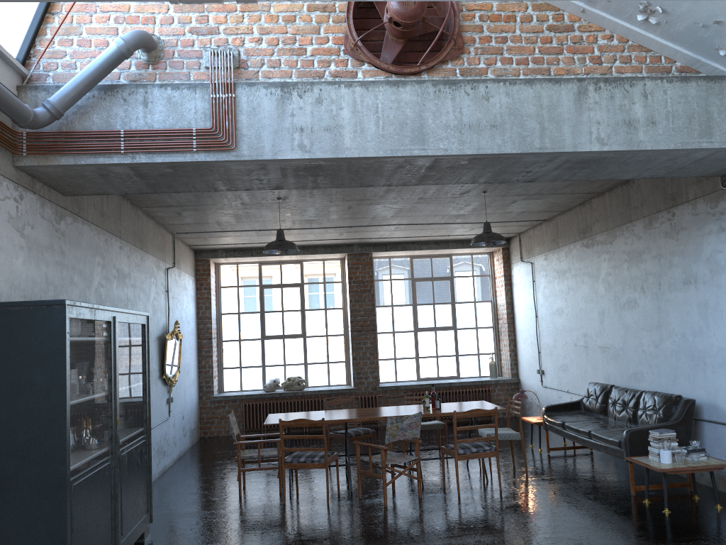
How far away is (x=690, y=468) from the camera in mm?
6282

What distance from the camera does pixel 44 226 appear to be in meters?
5.60

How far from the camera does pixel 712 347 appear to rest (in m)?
7.06

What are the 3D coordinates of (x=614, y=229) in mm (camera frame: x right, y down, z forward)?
(3670, -626, 9180)

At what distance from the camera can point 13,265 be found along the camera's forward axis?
498 cm

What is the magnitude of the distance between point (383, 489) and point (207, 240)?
6.64 metres

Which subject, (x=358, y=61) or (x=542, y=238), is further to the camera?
(x=542, y=238)

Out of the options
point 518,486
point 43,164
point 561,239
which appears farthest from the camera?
point 561,239

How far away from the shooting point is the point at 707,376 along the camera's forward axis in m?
7.17

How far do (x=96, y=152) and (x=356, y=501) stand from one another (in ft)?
15.7

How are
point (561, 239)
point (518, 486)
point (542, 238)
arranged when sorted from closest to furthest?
1. point (518, 486)
2. point (561, 239)
3. point (542, 238)

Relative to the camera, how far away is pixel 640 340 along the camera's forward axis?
338 inches

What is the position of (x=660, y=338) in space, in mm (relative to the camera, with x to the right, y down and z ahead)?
(3835, 846, 8107)

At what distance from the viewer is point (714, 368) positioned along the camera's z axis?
7051 millimetres

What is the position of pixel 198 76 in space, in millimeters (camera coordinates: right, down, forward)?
(-1395, -1667, 5345)

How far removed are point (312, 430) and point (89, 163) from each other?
9.19m

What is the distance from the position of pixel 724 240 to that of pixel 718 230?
0.47ft

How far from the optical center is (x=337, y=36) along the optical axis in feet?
18.0

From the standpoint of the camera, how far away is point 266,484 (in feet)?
27.8

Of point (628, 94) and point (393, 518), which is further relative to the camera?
point (393, 518)

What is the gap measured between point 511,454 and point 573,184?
154 inches

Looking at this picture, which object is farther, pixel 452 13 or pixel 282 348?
pixel 282 348

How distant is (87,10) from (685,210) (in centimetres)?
668
